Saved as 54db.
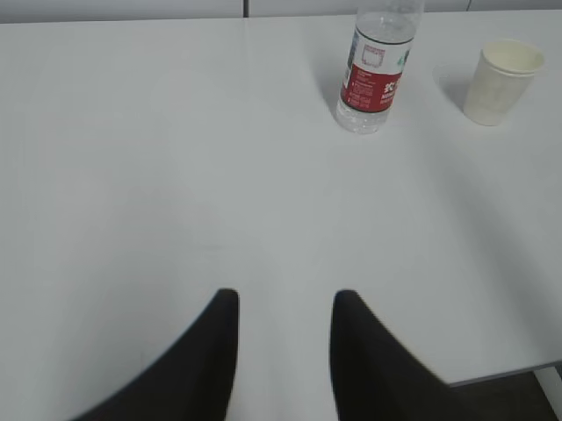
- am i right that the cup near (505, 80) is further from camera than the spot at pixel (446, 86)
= No.
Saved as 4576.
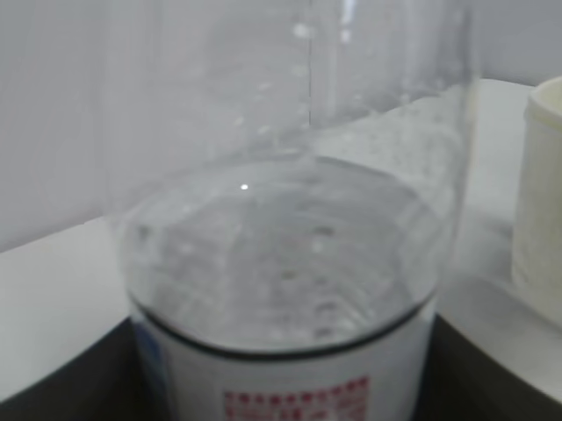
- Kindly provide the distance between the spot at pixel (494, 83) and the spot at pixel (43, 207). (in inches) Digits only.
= 25.6
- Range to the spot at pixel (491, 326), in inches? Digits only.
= 8.6
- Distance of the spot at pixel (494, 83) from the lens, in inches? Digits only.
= 26.8
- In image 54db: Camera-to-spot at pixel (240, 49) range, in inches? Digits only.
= 23.9
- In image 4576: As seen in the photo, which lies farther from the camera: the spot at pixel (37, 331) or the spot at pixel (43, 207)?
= spot at pixel (43, 207)
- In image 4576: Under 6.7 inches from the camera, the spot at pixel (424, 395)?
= Yes.
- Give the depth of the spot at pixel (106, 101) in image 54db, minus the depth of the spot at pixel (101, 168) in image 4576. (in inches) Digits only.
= 7.3
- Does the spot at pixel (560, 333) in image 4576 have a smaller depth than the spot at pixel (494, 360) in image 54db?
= Yes.
